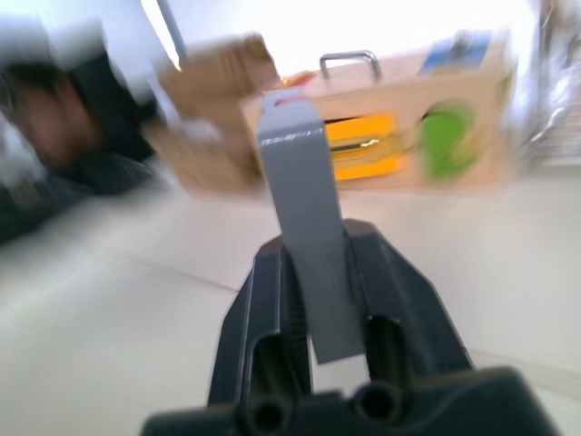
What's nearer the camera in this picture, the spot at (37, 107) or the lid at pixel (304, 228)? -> The lid at pixel (304, 228), it seems.
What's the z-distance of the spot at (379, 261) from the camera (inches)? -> Maybe 2.8 inches.
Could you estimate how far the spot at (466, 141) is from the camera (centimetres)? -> The spot at (466, 141) sits about 33.2 centimetres away.
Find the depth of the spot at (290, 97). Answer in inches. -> Approximately 4.2 inches.
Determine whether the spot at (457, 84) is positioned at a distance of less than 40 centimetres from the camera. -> Yep.
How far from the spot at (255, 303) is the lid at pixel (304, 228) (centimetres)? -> 2.1 centimetres
